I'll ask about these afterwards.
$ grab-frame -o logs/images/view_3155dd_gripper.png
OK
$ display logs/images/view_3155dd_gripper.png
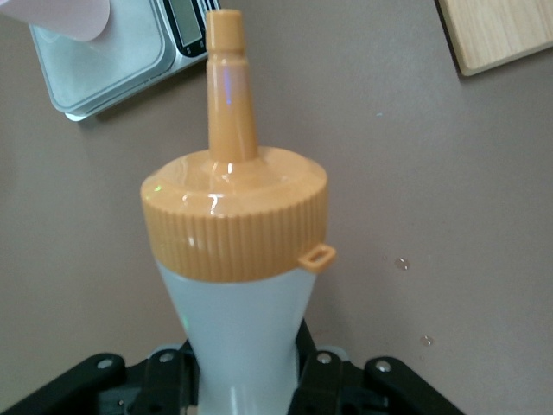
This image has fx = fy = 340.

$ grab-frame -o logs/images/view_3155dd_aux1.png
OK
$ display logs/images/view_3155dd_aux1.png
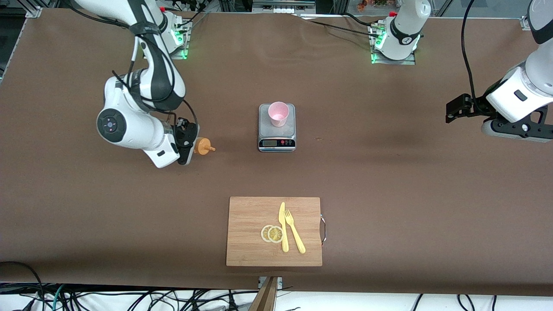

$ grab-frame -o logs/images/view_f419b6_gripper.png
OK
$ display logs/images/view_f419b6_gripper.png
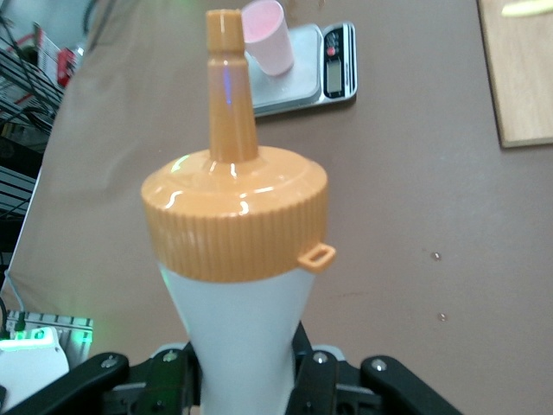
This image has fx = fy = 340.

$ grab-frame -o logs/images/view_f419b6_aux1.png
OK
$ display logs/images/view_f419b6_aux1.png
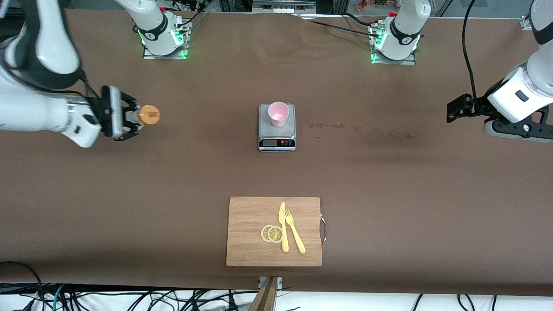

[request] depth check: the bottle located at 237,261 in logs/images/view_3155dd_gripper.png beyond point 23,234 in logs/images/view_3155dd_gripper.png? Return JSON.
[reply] {"answer": false}
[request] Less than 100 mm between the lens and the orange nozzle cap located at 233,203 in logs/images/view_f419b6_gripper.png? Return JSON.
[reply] {"answer": true}
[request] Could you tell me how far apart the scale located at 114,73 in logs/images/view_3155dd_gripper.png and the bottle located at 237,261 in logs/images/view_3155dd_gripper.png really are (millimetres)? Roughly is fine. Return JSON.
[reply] {"answer_mm": 325}
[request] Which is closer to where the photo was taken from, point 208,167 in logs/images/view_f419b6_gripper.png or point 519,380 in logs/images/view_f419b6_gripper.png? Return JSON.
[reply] {"answer": "point 208,167 in logs/images/view_f419b6_gripper.png"}
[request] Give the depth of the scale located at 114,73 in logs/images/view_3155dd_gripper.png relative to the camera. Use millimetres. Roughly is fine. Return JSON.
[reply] {"answer_mm": 322}
